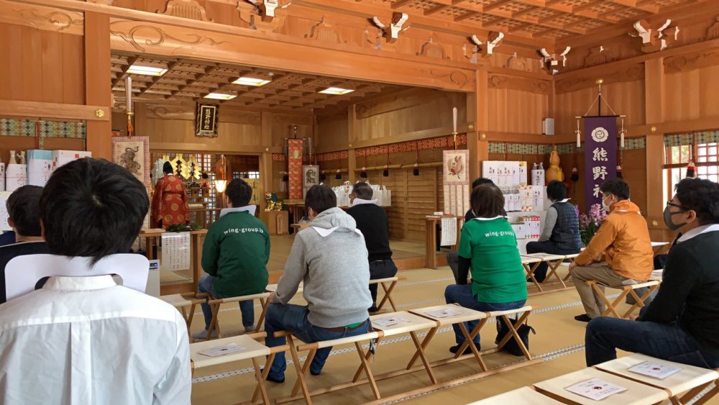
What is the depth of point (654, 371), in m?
2.328
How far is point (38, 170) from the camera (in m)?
5.301
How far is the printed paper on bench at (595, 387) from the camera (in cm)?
211.7
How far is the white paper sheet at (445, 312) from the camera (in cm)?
334.0
